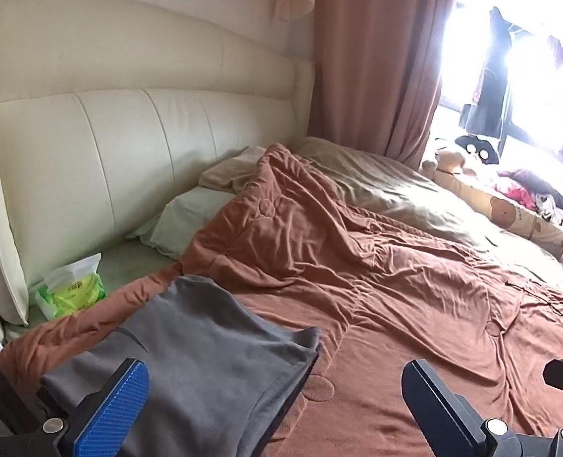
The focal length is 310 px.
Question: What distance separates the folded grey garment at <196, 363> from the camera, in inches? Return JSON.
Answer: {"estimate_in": 14.7}

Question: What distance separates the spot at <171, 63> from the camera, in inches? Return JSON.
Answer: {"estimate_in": 29.2}

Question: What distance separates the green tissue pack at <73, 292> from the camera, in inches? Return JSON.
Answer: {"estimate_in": 18.4}

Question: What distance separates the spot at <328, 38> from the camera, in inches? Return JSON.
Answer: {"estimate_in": 57.3}

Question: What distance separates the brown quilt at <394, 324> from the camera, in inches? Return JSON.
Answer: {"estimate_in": 24.6}

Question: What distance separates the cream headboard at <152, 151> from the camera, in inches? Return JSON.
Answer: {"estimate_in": 28.3}

